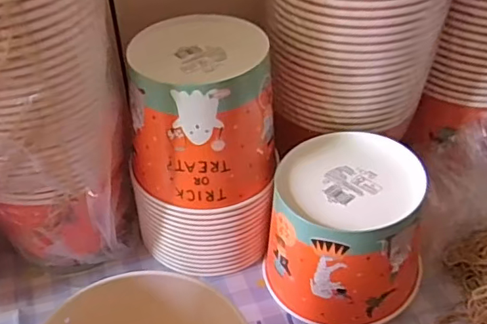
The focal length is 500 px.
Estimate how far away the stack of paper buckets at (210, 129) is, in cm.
52.9
